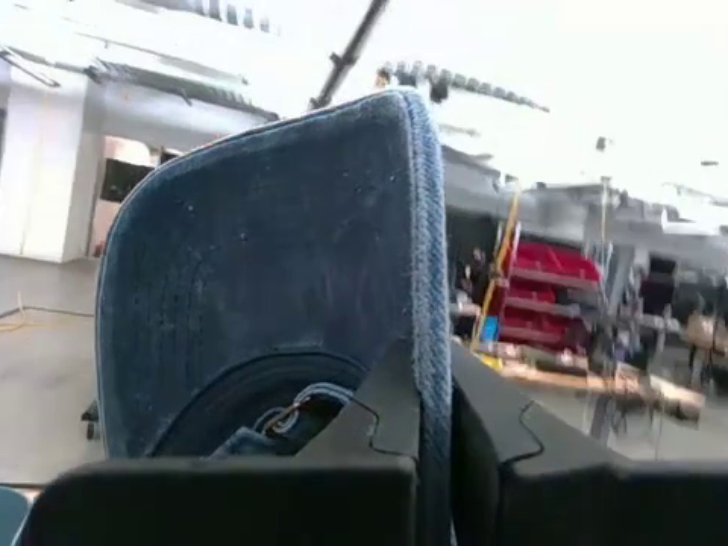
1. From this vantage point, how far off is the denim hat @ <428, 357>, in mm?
83 millimeters
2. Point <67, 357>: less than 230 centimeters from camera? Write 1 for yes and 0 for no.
0
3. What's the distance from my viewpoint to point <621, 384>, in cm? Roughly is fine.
259 centimeters
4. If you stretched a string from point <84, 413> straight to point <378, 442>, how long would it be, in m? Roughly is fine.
3.08 meters
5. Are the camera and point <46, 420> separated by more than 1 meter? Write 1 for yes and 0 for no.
1
